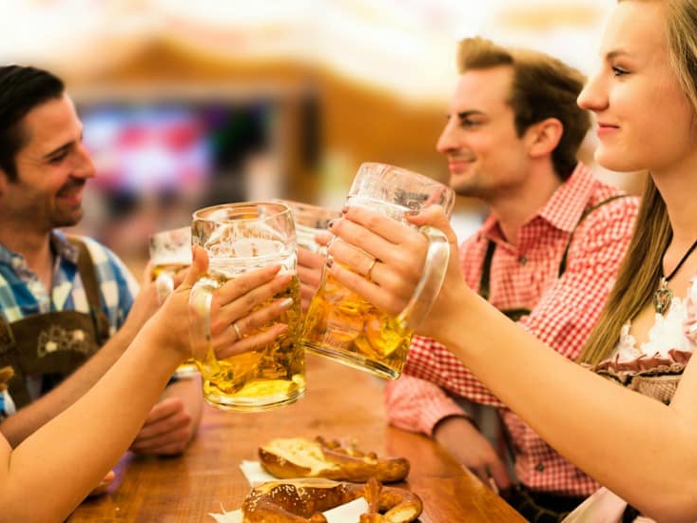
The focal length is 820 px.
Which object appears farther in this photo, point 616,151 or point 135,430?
point 616,151

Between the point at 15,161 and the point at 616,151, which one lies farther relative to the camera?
the point at 15,161

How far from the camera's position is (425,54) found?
3.98 m

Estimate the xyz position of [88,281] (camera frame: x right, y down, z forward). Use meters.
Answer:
(-0.62, 0.05, 1.94)

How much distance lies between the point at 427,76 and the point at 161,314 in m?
3.19

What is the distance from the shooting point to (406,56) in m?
4.02

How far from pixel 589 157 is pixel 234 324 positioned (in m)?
2.44

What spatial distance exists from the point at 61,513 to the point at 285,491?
0.29 m

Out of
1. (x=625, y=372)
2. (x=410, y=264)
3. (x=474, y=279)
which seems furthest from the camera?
(x=474, y=279)

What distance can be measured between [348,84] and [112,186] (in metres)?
1.27

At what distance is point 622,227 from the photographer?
6.31ft

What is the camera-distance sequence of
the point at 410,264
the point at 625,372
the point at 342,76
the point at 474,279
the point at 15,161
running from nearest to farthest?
the point at 410,264
the point at 625,372
the point at 15,161
the point at 474,279
the point at 342,76

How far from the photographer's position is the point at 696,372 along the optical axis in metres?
1.03

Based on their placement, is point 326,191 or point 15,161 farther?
point 326,191

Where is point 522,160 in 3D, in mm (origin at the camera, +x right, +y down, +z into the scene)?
(481, -280, 2278)

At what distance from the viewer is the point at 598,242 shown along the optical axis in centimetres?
192

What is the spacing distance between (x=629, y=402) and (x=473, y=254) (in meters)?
1.28

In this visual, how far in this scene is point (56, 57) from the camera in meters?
3.84

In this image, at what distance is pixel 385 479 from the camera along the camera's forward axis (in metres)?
1.29

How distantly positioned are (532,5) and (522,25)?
10 centimetres

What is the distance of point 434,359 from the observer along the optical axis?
184cm

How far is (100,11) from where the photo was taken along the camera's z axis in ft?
12.7

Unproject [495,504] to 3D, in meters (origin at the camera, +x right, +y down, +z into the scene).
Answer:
(0.22, 0.36, 1.21)
